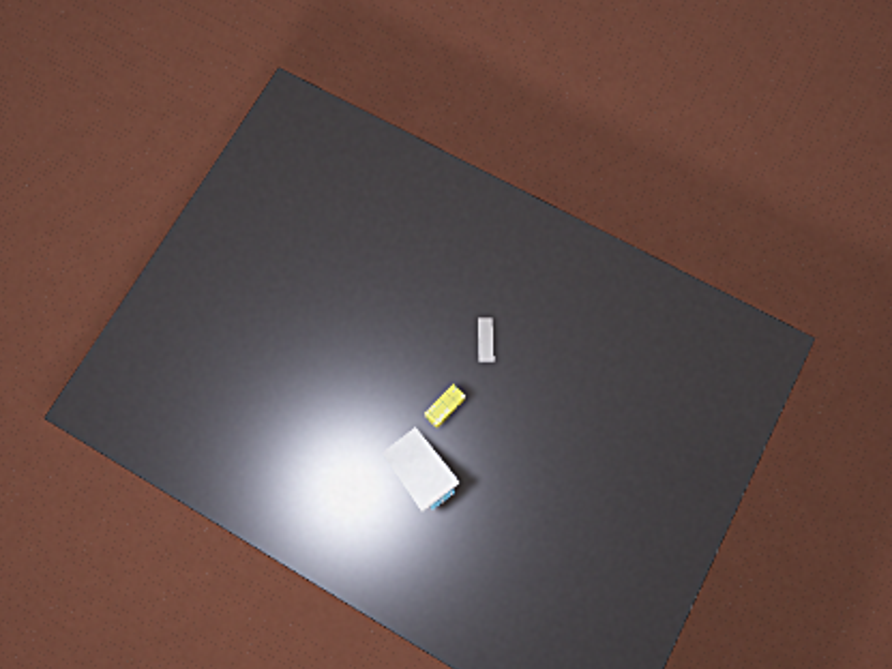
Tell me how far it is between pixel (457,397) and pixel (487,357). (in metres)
0.10 meters
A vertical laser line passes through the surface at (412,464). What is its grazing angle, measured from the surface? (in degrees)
49°
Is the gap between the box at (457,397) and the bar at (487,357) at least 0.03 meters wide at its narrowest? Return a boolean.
true
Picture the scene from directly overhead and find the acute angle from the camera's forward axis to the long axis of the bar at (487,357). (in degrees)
4°
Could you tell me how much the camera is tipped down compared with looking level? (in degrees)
78°
